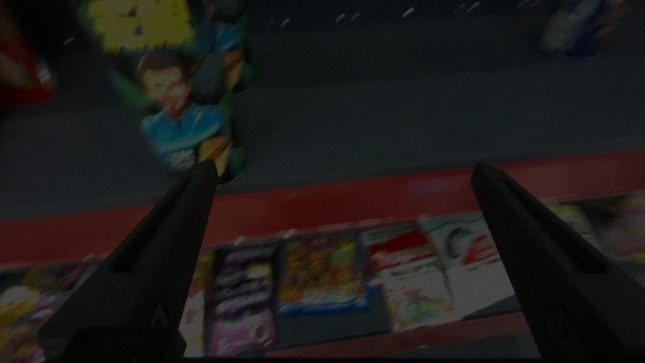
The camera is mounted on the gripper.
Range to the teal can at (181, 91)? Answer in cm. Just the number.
20.0
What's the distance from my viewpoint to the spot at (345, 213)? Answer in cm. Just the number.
26.8
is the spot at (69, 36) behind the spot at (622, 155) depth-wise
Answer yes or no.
Yes
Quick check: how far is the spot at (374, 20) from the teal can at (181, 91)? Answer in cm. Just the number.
35.6
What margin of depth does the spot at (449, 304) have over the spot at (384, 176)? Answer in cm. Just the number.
32.7
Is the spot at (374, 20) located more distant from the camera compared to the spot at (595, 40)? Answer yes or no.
Yes
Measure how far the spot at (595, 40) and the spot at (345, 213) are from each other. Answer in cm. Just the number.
35.1
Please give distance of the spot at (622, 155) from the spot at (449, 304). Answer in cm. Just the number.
39.7
